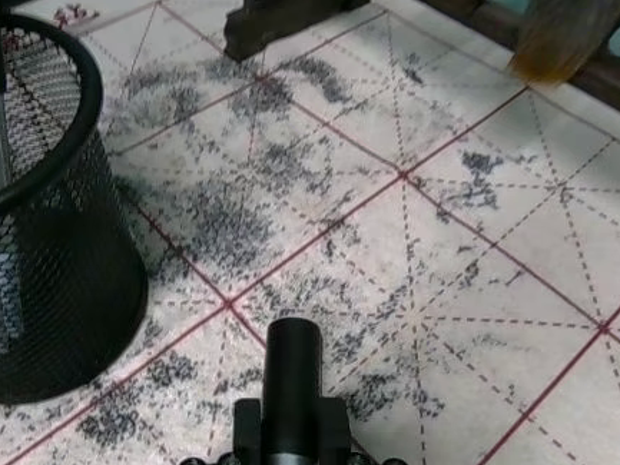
The range from the camera to pixel (437, 408) is 8 inches.
Between pixel (119, 112) and pixel (474, 268), the lens is nearest to pixel (474, 268).
The actual distance between pixel (27, 268) and pixel (119, 112) is close to 6 inches.
Seen from the camera, pixel (191, 281) lies at a depth of 9 inches.
